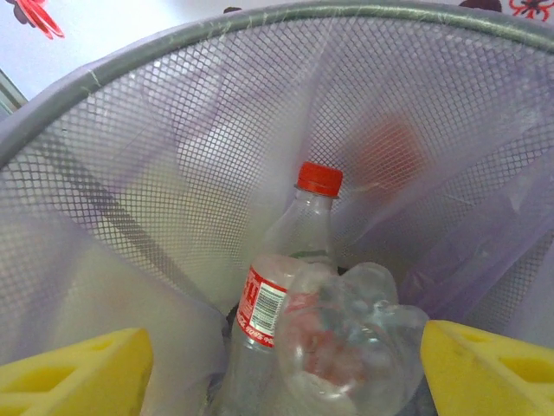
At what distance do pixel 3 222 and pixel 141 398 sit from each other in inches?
3.44

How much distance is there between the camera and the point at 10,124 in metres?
0.13

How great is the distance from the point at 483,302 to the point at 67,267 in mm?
221

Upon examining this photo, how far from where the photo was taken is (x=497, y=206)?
0.18 m

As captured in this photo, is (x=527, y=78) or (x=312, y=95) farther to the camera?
(x=312, y=95)

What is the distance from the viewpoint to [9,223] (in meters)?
0.13

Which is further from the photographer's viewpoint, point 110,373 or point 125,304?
point 125,304

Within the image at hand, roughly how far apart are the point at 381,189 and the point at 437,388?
0.561 feet

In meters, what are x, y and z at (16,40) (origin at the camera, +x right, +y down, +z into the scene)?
(-0.338, -0.216, 0.430)

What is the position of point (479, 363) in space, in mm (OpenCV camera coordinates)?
(40, 31, 67)

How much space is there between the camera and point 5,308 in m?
0.12

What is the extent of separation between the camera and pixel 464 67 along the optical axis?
157 mm

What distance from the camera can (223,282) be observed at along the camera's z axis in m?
0.30

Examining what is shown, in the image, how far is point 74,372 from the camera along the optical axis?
2.69 inches

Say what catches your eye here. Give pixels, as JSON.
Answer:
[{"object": "red-capped bottle", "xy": [290, 260]}]

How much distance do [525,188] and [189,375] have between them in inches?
10.03

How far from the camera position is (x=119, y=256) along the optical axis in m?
0.18
